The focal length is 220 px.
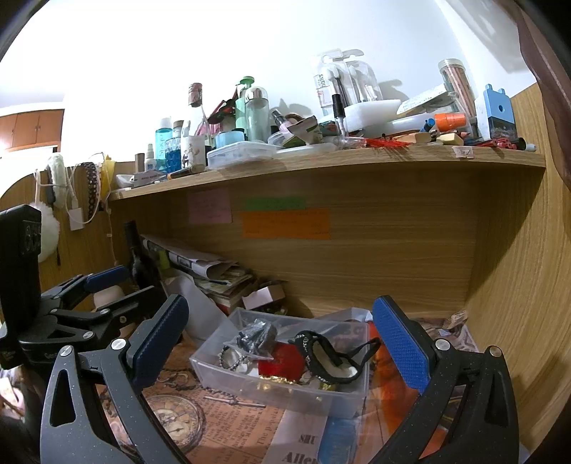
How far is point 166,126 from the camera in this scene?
41.3cm

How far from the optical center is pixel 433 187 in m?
0.329

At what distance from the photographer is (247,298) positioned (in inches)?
18.44

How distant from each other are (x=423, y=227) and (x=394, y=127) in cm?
23.2

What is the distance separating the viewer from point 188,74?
495 mm

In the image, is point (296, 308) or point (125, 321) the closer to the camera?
point (125, 321)

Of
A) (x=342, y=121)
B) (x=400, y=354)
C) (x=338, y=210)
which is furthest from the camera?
(x=338, y=210)

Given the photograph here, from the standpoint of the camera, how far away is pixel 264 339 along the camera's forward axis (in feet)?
1.038

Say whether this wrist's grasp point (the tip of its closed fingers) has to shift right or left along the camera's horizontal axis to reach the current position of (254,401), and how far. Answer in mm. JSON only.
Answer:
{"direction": "left", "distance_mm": 41}

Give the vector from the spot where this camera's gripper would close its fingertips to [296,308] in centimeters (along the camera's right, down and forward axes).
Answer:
(3.9, 13.6, 38.2)

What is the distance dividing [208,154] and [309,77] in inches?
12.39

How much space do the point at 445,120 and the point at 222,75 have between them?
1.760 feet

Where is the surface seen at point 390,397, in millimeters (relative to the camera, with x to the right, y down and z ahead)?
(170, 249, 241)

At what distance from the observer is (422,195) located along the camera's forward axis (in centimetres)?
34.4

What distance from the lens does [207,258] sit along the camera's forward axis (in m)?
0.475

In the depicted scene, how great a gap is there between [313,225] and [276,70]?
0.371 meters

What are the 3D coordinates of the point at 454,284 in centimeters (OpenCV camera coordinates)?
(36.5, 10.0, 34.6)

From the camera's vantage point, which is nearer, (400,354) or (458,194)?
(400,354)

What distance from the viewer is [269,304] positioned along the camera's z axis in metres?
0.469

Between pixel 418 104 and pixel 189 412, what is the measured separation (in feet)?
1.745

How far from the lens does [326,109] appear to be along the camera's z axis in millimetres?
341

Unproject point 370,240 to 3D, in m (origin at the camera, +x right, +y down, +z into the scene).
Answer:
(0.178, 0.008, 0.408)

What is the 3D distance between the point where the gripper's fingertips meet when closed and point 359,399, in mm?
208

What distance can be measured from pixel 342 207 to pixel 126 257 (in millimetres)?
519

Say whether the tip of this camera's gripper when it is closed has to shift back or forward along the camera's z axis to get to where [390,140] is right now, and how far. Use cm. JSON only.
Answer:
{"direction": "forward", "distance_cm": 5.1}

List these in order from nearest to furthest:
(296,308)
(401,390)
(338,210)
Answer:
1. (401,390)
2. (338,210)
3. (296,308)
